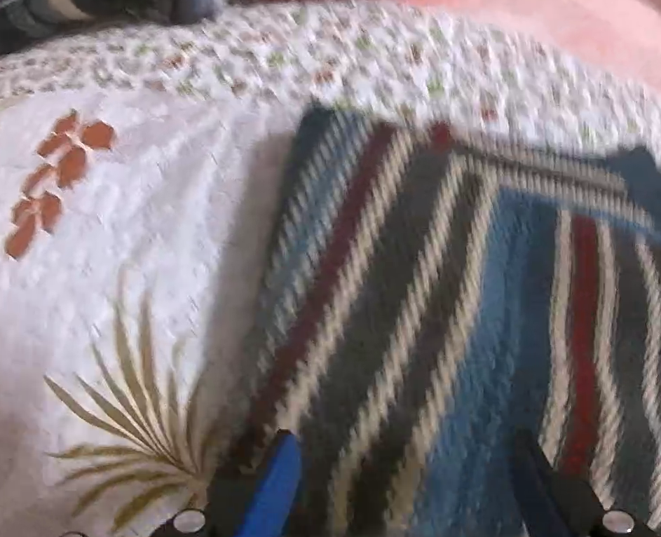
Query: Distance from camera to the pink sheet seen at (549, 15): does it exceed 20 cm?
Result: yes
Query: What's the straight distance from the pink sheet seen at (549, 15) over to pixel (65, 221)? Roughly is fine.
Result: approximately 45 cm
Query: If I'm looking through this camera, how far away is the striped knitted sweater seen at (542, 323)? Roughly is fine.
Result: approximately 15 cm
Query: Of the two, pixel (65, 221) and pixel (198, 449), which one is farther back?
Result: pixel (65, 221)
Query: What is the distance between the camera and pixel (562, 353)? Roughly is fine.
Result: approximately 15 cm
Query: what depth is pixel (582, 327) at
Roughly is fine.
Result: approximately 15 cm
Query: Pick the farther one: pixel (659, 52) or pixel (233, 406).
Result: pixel (659, 52)
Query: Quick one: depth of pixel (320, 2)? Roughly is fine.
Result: approximately 30 cm
